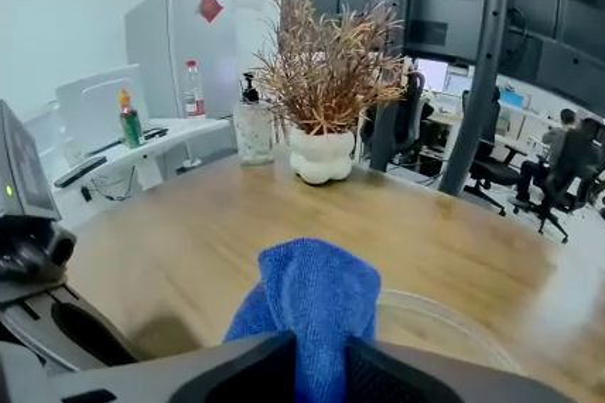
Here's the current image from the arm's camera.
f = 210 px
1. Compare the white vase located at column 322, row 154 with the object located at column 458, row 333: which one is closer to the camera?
the object located at column 458, row 333
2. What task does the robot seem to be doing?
Wiping or moving a cloth
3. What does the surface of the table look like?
It is light brown with a wood-grain look.
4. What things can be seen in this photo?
There is a cloth held in a gripper, a table, a vase with a dried plant, some bottles, desks, monitors, office chairs and a seated person.
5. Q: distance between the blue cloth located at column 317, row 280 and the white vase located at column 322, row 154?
9.8 inches
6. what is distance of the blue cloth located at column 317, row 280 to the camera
4.3 inches
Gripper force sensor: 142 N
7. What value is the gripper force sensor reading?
The gripper force sensor reads 142 N.
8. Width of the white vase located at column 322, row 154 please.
4.1 inches
